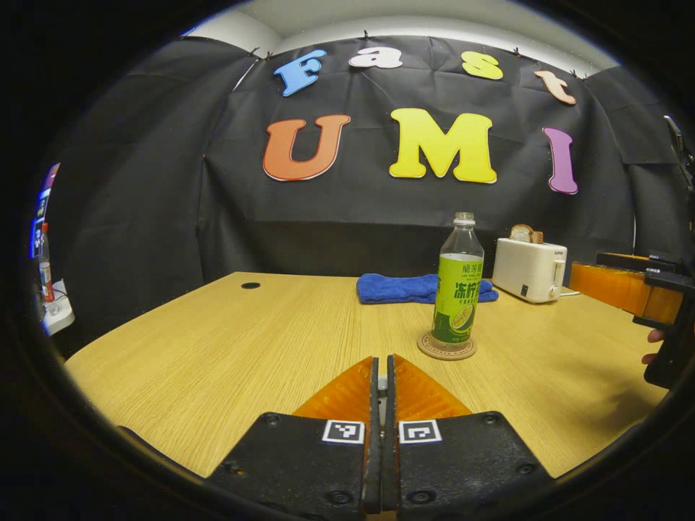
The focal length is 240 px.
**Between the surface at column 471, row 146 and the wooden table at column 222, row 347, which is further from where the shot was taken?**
Out of the wooden table at column 222, row 347 and the surface at column 471, row 146, the one further from the camera is the surface at column 471, row 146.

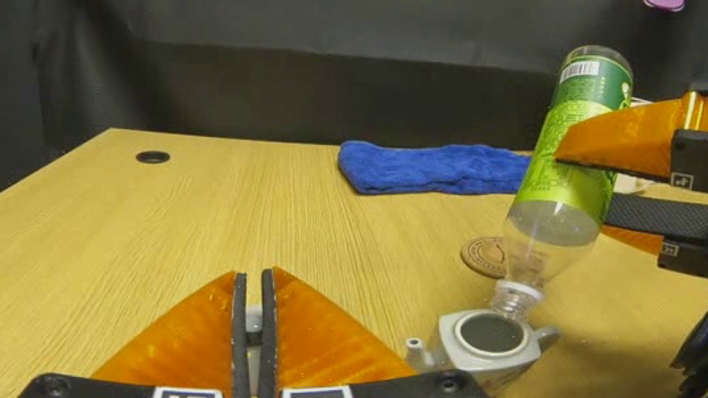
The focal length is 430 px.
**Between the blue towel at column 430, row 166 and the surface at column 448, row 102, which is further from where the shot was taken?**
Out of the surface at column 448, row 102 and the blue towel at column 430, row 166, the one further from the camera is the surface at column 448, row 102.

